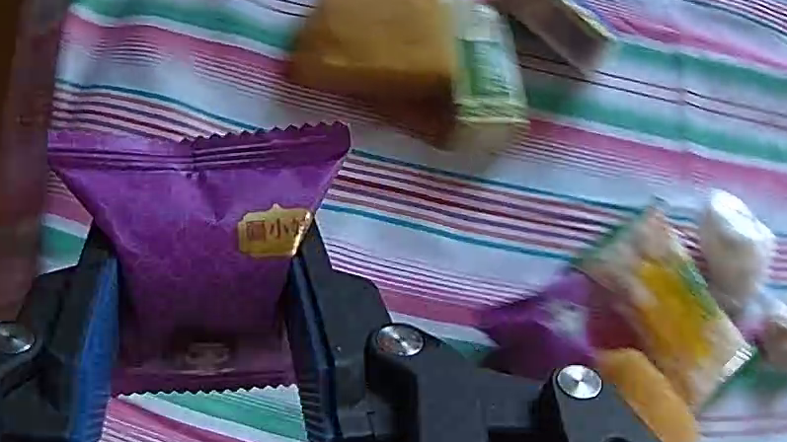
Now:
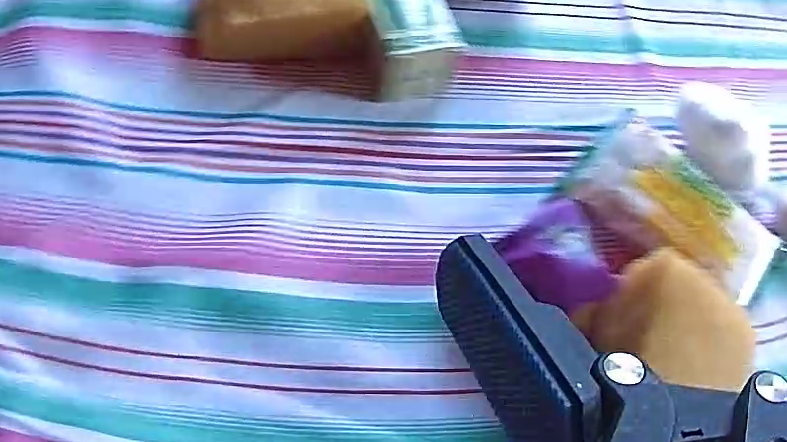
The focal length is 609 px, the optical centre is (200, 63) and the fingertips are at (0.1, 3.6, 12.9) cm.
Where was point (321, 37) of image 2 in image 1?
[403, 86]
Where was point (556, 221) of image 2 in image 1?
[562, 295]
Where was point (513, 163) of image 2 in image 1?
[547, 228]
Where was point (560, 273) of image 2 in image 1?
[548, 346]
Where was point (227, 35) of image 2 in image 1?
[322, 70]
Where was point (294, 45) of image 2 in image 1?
[379, 88]
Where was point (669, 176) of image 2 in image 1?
[671, 272]
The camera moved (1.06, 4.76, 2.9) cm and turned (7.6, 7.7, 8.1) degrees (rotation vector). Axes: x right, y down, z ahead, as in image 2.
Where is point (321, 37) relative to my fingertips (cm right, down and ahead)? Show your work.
In image 1: (403, 86)
Lens distortion: small
Without the rotation = (403, 86) rotated by (-7.6, -7.7, -8.1) degrees = (324, 143)
Shift in y = 143 - 37 = 106 px
Pixels from centre = 143 - 63 = 80 px
Depth = (focal length · move down - pixels from centre · move ahead) / shift = (609 · 4.76 - 80 · 2.9) / 106 = (2898.84 - 232) / 106 = 2666.84 / 106 = 25.2 cm
Right of the camera = (x - centre x) · depth / focal length = (321 - 200) · 25.2 / 609 = 5.0 cm
Down from the camera = (y - centre y) · depth / focal length = (37 - 63) · 25.2 / 609 = -1.1 cm
From the fingertips = (right, down, depth) - fingertips = (5.0, -1.1, 25.2) - (0.1, 3.6, 12.9) = (4.9, -4.7, 12.3) cm
Between the fingers? no
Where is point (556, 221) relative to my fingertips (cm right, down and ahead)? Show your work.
In image 1: (562, 295)
Lens distortion: too large to triangulate
Depth by eye ≈ 18.2 cm
Right of the camera ≈ 12.5 cm
Down from the camera ≈ 5.6 cm
From the fingertips = (right, down, depth) - fingertips = (12.5, 5.6, 18.2) - (0.1, 3.6, 12.9) = (12.4, 2.0, 5.3) cm
Between the fingers? no
